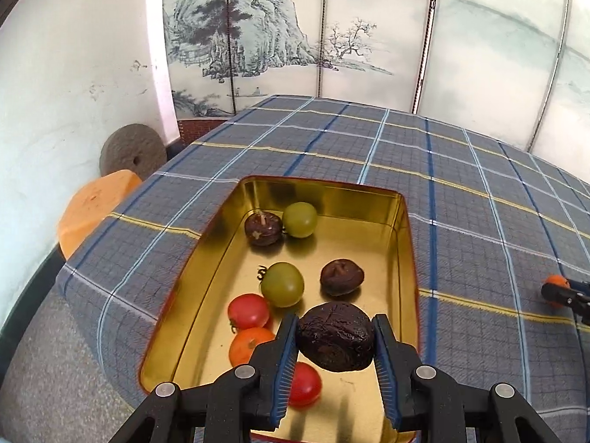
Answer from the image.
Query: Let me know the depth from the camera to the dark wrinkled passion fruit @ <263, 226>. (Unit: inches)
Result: 10.0 in or so.
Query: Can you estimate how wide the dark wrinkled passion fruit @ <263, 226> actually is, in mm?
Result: The dark wrinkled passion fruit @ <263, 226>: about 38 mm.
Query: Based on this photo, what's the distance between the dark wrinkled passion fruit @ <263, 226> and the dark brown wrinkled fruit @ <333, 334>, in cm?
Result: ~17.9 cm
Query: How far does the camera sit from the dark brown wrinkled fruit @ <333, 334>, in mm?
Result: I'd say 100 mm.
